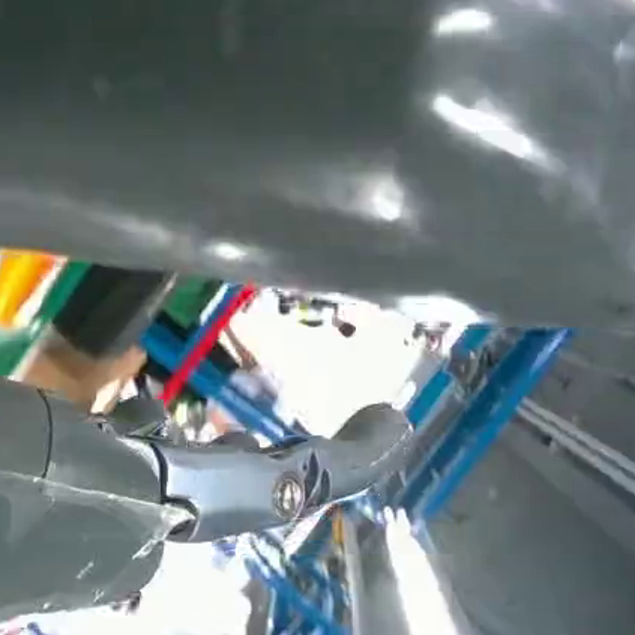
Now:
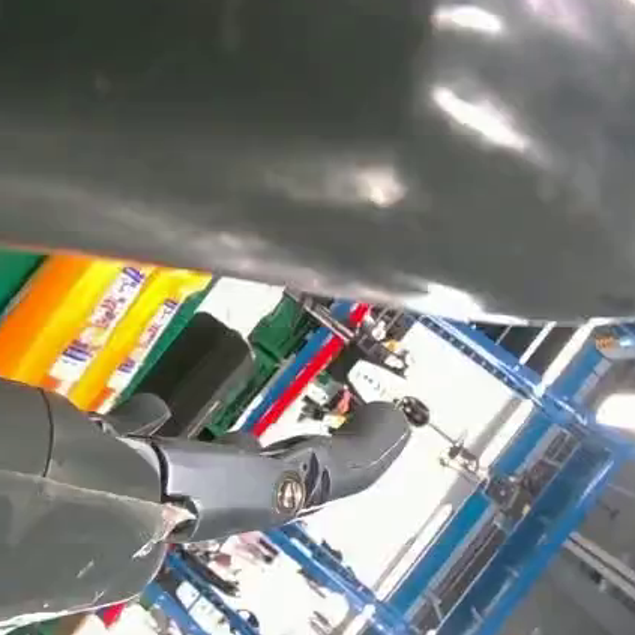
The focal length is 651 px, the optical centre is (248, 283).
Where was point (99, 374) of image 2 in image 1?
hidden
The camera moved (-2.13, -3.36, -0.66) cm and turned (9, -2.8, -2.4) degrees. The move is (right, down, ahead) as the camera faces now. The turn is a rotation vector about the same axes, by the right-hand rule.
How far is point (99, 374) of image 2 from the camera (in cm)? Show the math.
Match in image 1: hidden, so can't triangulate
Depth ≈ 56.6 cm
